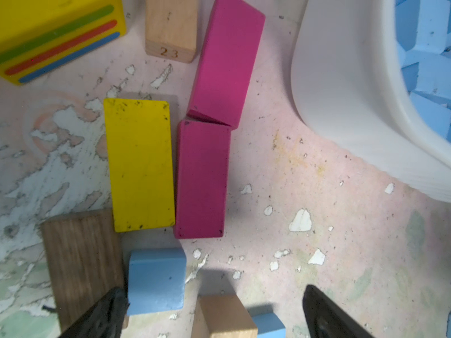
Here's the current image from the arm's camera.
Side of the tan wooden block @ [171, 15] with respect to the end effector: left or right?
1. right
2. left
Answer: 2. left
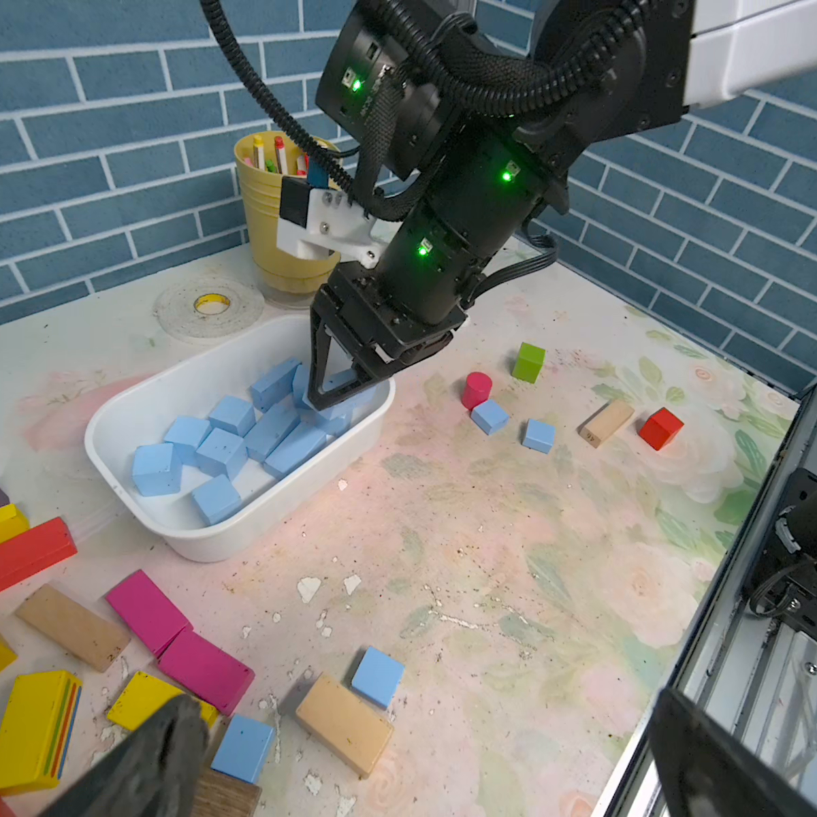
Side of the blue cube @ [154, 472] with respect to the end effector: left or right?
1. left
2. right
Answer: 1. left
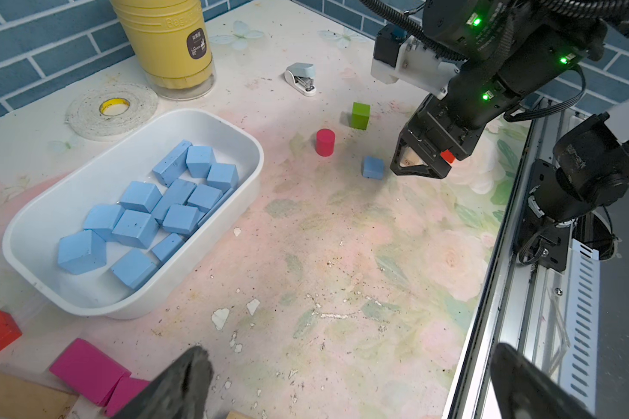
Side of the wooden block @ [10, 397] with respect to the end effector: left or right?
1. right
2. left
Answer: 2. left
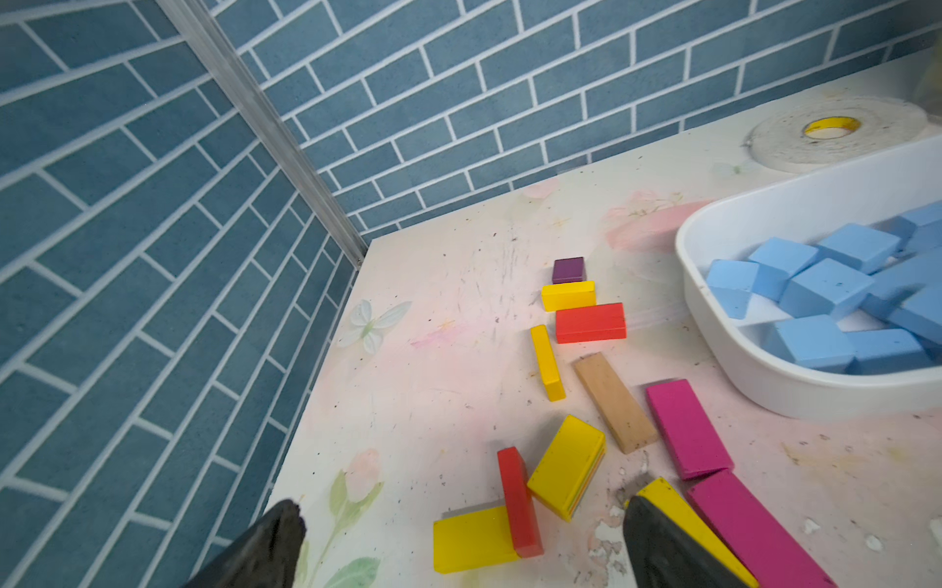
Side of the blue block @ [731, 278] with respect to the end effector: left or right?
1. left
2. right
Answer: 2. right
